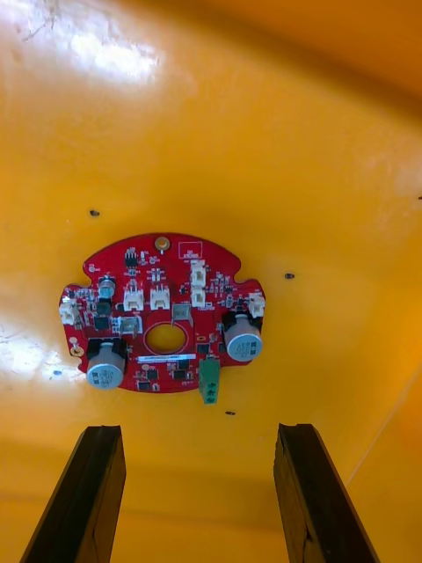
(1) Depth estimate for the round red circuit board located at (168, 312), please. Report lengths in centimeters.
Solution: 15.4
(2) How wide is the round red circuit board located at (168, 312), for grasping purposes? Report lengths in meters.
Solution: 0.088
